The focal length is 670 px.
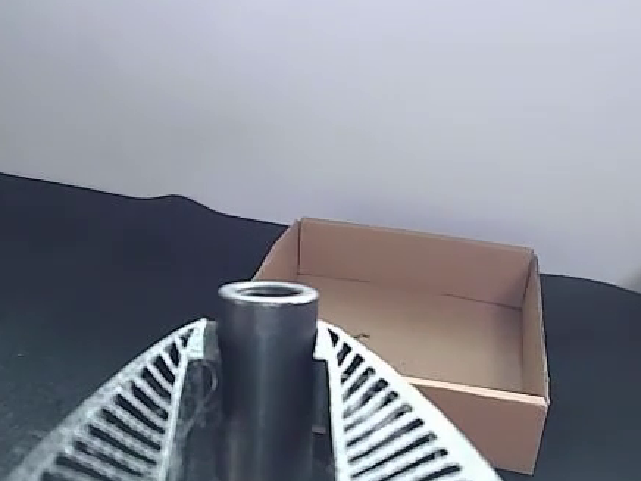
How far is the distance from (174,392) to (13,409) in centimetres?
27.2

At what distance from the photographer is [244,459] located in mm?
122

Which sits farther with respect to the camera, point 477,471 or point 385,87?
point 385,87

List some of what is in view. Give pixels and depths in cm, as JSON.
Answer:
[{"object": "upright sleeve", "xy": [268, 403], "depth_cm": 11.9}]

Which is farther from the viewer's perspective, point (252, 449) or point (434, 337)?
point (434, 337)

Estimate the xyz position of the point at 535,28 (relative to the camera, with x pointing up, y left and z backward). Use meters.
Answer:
(0.130, -0.132, -0.419)

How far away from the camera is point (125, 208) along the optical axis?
22.17 inches

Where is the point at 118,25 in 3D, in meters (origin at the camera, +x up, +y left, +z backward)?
(0.164, 0.154, -0.499)

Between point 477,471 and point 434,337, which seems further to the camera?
point 434,337

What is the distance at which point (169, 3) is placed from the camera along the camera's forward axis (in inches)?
18.92

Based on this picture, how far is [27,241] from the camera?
1.638ft

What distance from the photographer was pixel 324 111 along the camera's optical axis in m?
0.482

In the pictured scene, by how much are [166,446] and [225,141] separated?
440 millimetres

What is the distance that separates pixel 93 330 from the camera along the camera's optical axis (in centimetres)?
40.0

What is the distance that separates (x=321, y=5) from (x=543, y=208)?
20.4cm

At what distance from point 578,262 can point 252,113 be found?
255 millimetres

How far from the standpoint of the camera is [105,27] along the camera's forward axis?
50.3 cm

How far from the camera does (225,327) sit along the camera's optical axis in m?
0.119
